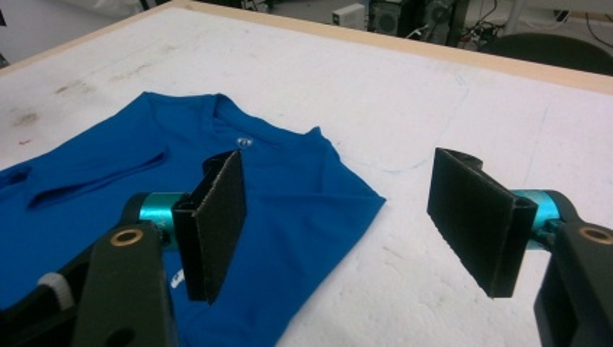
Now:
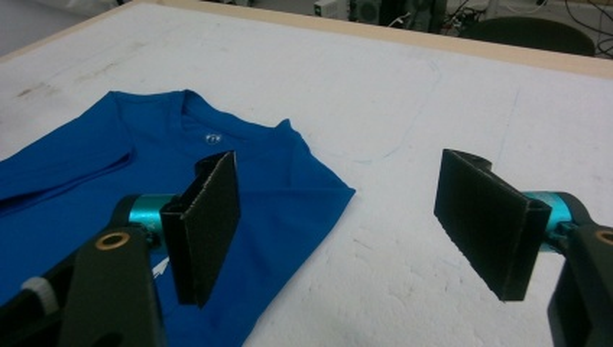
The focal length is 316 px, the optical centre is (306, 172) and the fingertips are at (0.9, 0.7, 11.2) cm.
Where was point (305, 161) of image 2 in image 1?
[336, 168]
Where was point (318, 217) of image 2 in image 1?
[349, 224]
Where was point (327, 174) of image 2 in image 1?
[358, 182]
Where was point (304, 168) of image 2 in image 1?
[335, 175]
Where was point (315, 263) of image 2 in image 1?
[347, 269]
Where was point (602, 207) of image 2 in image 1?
out of view
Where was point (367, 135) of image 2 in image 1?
[396, 145]
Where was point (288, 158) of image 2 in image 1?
[319, 165]
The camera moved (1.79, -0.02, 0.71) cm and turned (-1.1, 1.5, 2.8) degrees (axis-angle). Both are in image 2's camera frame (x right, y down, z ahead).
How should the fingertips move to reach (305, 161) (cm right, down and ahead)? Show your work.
Same point in image 1: (336, 168)
Lens distortion: small
With the camera's turn undone = (336, 168) rotated by (1.1, -1.5, -2.8) degrees = (327, 161)
Disparity in x = 327 - 305 = 22 px
Pixels from centre = 327 - 306 = 21 px
Depth = (focal length * move right - pixels from centre * move ahead) / disparity = (316 * 1.79 - 21 * 0.71) / 22 = (565.64 - 14.91) / 22 = 550.73 / 22 = 25.0 cm
Right of the camera = (x - centre x) * depth / focal length = (305 - 306) * 25.0 / 316 = -0.1 cm
Down from the camera = (y - centre y) * depth / focal length = (161 - 172) * 25.0 / 316 = -0.9 cm
Offset = (right, down, depth) - fingertips = (-0.1, -0.9, 25.0) - (0.9, 0.7, 11.2) = (-1.0, -1.6, 13.8) cm
Would closing now pinch that exact spot? no
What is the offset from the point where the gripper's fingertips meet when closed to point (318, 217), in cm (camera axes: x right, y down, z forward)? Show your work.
Same point in image 1: (349, 224)
Lens distortion: small
With the camera's turn undone = (349, 224) rotated by (1.1, -1.5, -2.8) degrees = (343, 216)
Disparity in x = 343 - 318 = 25 px
Pixels from centre = 343 - 306 = 37 px
Depth = (focal length * move right - pixels from centre * move ahead) / disparity = (316 * 1.79 - 37 * 0.71) / 25 = (565.64 - 26.27) / 25 = 539.37 / 25 = 21.6 cm
Right of the camera = (x - centre x) * depth / focal length = (318 - 306) * 21.6 / 316 = 0.8 cm
Down from the camera = (y - centre y) * depth / focal length = (217 - 172) * 21.6 / 316 = 3.1 cm
Offset = (right, down, depth) - fingertips = (0.8, 3.1, 21.6) - (0.9, 0.7, 11.2) = (-0.1, 2.4, 10.4) cm
Would closing now pinch that exact spot? no
